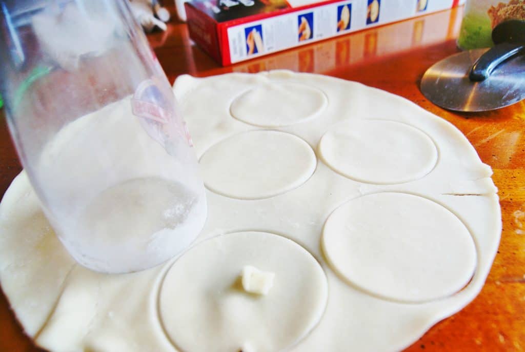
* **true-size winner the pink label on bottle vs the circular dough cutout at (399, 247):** the circular dough cutout
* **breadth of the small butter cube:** 15 mm
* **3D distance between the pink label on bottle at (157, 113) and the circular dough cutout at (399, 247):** 136 mm
